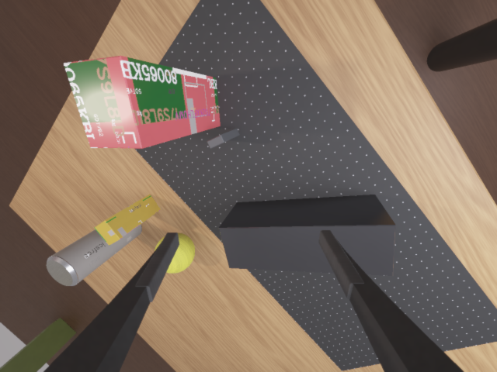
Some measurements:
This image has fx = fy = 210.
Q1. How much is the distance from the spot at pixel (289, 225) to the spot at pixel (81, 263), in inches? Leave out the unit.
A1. 11.7

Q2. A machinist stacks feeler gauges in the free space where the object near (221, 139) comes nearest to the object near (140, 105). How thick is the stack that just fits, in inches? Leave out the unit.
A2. 0.5

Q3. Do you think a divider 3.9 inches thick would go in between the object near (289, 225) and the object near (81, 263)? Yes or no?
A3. Yes.

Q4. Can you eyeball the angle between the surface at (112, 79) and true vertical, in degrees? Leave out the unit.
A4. 90

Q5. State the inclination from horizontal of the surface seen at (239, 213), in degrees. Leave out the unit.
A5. 90

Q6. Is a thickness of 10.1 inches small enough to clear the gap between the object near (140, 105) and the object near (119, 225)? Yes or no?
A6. No.

